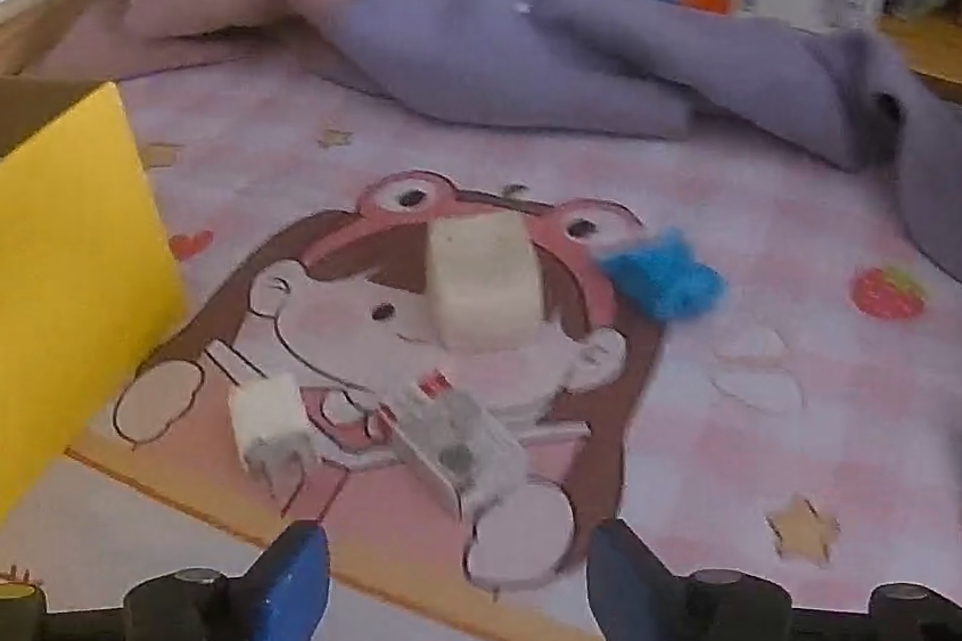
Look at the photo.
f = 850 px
Query: Is the claim 'the white plug adapter is not on the left side of the photo' correct?
Result: No
Query: Sliding the white plug adapter toward the cream cube at (483, 280)? Push it left or right, as the camera sees it?
Result: Right
